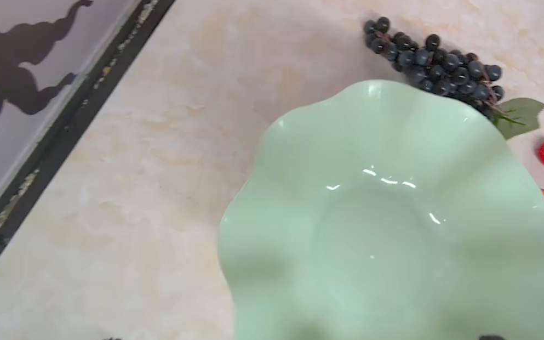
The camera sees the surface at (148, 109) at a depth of 0.423 m.
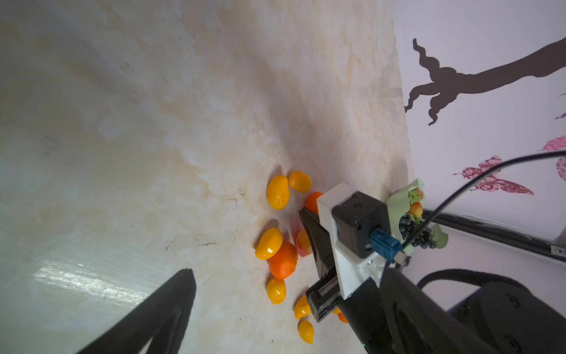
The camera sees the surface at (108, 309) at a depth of 0.154 m.
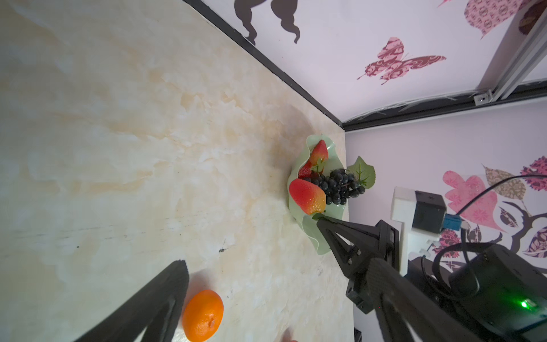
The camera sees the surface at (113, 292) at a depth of 0.163 m.
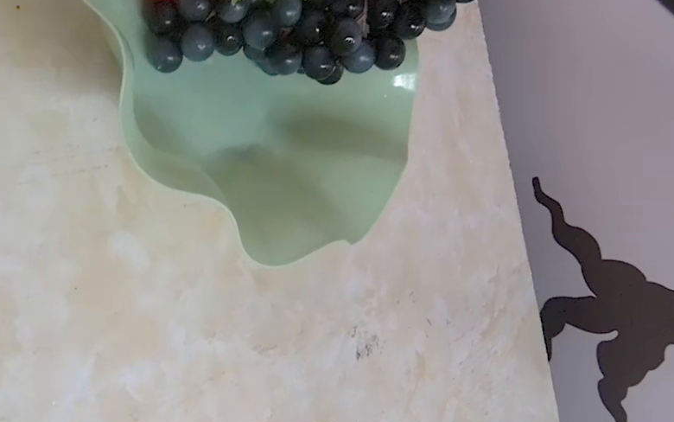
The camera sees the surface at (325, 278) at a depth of 0.390 m.
